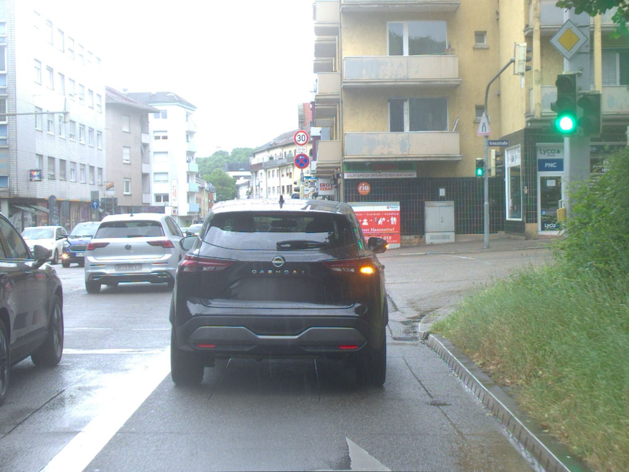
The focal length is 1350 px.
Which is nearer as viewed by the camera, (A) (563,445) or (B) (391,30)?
(A) (563,445)

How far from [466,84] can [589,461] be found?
4535 cm

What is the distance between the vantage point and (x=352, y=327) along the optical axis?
10.5 m

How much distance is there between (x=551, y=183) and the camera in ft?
154

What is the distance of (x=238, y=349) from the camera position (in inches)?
417

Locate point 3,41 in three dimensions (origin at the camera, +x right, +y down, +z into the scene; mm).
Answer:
(-17181, -10654, 74323)

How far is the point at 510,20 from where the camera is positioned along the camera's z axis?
5181 cm

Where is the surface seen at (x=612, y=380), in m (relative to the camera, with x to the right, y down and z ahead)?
(1.80, 0.87, 8.13)

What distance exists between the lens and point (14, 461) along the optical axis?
825cm

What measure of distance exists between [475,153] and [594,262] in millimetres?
39699

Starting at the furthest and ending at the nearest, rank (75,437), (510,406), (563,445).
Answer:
(510,406) → (75,437) → (563,445)

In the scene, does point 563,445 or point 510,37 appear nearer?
point 563,445

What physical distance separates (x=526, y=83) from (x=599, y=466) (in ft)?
136

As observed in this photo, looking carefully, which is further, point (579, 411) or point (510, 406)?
point (510, 406)

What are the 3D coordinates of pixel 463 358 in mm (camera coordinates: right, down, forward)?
(1445, 1173, 13051)

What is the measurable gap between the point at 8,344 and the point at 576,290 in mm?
5244

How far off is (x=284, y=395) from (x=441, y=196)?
42.1m

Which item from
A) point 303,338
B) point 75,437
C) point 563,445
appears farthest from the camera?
point 303,338

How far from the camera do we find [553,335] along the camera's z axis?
11300 mm

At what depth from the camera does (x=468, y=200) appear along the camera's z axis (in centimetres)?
5229

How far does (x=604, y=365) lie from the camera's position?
27.3ft

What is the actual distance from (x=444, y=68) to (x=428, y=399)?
1618 inches

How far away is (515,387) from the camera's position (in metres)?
10.8
